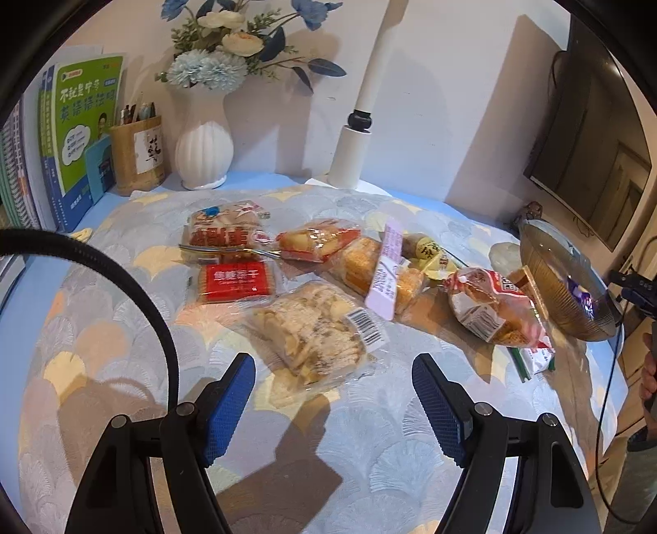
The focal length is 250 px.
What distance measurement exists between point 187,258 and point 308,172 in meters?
0.297

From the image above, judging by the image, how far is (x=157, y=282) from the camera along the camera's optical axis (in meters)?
0.189

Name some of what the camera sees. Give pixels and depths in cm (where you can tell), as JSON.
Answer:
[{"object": "bowl", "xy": [563, 288]}, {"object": "red packet", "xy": [234, 281], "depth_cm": 19.7}, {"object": "white lamp post", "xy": [355, 136], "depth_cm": 31.5}, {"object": "pen holder", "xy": [138, 154], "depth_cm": 25.7}, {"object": "red-and-white bag", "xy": [489, 308], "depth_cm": 18.7}, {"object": "black cable", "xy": [123, 288]}]

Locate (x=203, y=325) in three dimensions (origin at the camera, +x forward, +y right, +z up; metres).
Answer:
(0.175, -0.096, -0.028)

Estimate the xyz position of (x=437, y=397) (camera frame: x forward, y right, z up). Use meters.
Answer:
(0.083, 0.041, -0.041)

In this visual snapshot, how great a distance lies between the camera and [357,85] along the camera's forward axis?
31.0 centimetres

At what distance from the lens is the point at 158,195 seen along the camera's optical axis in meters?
0.281

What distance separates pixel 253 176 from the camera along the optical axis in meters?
0.394

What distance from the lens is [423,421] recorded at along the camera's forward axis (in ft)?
0.520

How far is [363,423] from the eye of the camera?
152mm

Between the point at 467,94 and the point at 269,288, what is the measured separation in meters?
0.495

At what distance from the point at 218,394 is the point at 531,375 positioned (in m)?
0.303

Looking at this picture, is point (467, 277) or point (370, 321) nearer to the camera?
point (370, 321)

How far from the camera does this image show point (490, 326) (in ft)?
0.629

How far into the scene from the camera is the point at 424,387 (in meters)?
0.098

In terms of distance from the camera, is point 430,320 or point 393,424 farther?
point 430,320

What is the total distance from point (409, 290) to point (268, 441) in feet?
0.523
